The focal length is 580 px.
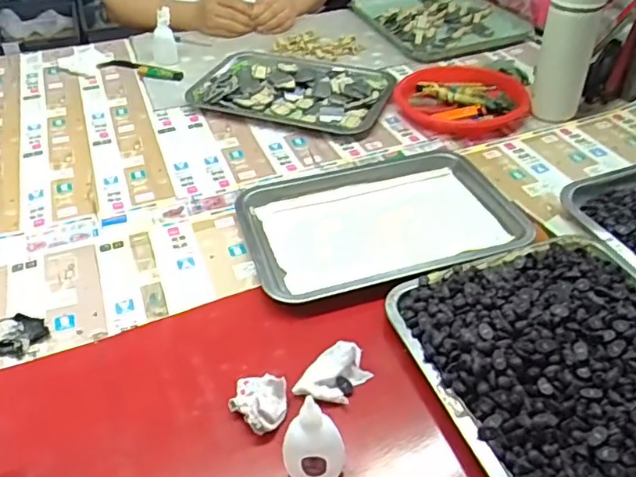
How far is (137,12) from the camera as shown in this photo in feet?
3.947

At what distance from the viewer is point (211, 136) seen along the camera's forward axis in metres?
0.859

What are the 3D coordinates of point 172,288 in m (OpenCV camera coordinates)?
(-0.156, 0.054, 0.620)

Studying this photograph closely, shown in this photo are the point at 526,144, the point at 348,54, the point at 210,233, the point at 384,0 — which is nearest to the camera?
the point at 210,233

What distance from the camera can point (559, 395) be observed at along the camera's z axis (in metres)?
0.468

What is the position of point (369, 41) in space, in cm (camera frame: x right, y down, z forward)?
(9.8, -37.2, 109.5)

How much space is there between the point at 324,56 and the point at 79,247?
58.2cm

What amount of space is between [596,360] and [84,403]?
0.439 metres

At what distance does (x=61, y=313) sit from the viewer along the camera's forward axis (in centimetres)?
59.5

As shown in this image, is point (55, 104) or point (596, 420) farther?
point (55, 104)

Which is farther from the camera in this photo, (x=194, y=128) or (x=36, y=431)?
(x=194, y=128)

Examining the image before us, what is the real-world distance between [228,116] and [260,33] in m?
0.305

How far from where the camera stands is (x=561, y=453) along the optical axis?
44.0cm

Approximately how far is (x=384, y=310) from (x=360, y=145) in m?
0.333

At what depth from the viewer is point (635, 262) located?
575mm

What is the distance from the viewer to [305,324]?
56.4cm

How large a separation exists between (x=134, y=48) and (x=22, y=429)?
79.7cm

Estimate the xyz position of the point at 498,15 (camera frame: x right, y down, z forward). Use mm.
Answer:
(344, -425, 1100)

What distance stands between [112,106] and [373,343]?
2.068 feet

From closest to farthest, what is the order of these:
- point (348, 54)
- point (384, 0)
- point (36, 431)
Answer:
point (36, 431), point (348, 54), point (384, 0)

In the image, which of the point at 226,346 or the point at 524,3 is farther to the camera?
the point at 524,3

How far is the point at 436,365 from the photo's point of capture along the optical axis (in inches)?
19.71

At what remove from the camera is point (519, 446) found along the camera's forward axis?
0.442m
